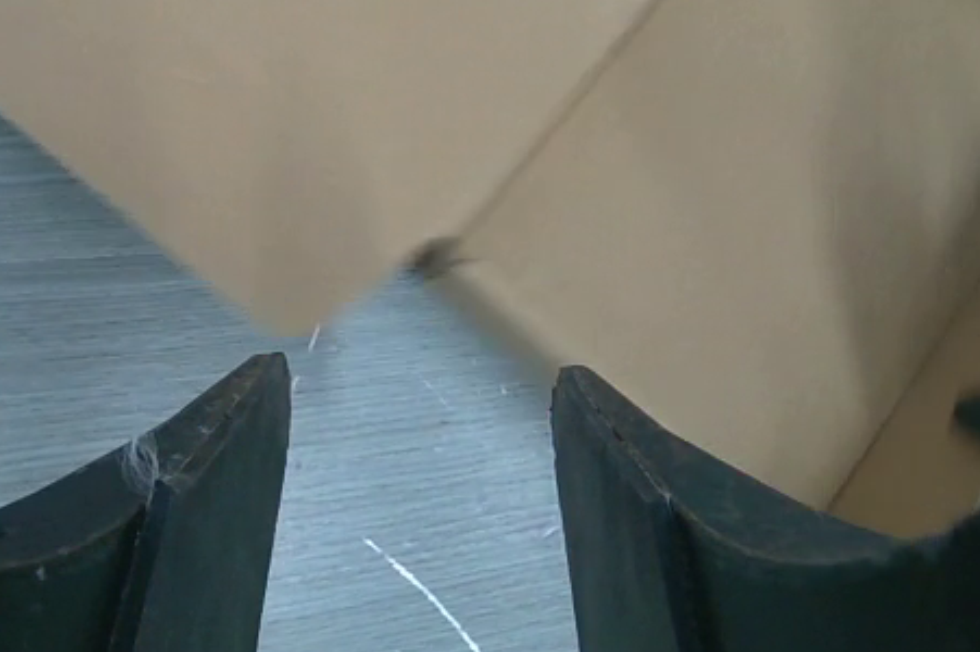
Counting only the direction the gripper points, the box located at (715, 48) is ahead of the jaw tips by 0.20 meters.
The sideways correction needed to align the end effector with the box located at (715, 48) is 0.12 meters to the right.
